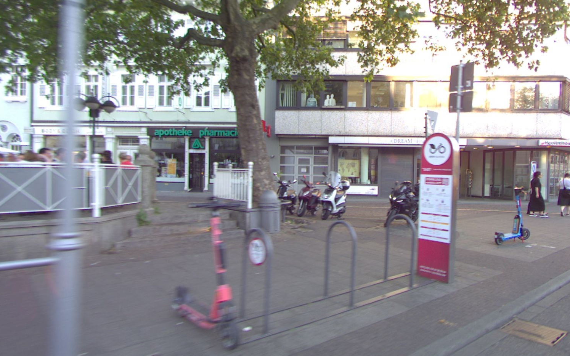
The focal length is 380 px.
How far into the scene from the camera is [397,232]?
915 centimetres

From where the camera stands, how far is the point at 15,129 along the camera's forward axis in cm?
2452

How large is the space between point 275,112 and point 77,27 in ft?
66.7

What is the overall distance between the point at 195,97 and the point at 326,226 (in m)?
16.5

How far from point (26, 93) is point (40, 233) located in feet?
76.7

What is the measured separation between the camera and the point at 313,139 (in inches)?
892

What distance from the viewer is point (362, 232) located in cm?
885

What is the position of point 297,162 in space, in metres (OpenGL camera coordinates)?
(0.77, 0.91, -22.82)

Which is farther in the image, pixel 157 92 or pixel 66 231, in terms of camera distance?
pixel 157 92

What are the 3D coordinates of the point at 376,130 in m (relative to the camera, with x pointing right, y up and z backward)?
(5.25, 2.60, -21.55)

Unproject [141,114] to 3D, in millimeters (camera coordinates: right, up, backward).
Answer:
(-8859, 3767, -23490)

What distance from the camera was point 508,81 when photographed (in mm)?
22454

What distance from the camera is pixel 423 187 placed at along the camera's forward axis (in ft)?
18.4

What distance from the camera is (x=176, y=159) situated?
28.5m

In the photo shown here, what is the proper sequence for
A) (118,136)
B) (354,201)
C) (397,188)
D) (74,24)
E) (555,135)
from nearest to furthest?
(74,24) < (397,188) < (354,201) < (555,135) < (118,136)

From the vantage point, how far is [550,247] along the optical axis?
7862 mm

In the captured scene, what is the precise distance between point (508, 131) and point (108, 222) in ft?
70.1

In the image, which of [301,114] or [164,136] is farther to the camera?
[164,136]

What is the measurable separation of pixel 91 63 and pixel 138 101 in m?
23.1

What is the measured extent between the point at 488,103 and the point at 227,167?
58.4ft

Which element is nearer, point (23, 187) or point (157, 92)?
point (23, 187)

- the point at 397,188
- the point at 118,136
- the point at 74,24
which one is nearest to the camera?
the point at 74,24

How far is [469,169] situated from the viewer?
24892mm
